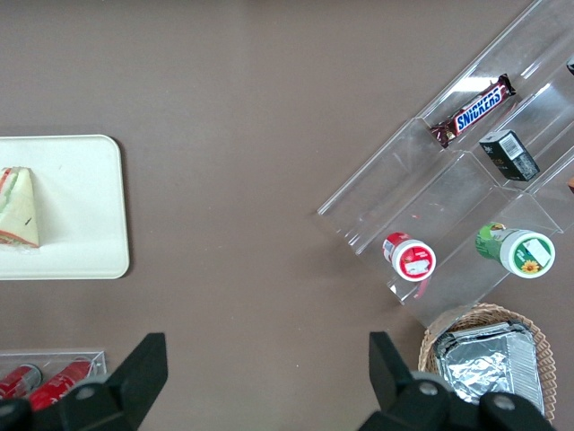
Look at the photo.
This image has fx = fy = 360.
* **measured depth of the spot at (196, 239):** 62 centimetres.
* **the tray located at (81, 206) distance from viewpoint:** 62 centimetres.
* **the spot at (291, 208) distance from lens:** 61 centimetres.
